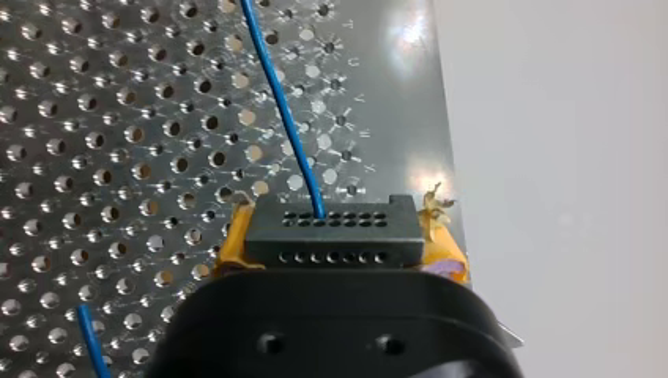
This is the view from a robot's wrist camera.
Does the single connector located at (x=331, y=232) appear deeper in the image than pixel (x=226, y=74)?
Nope
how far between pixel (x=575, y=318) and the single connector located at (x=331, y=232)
26 cm
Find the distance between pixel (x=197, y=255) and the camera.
26 cm
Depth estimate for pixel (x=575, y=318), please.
31 cm
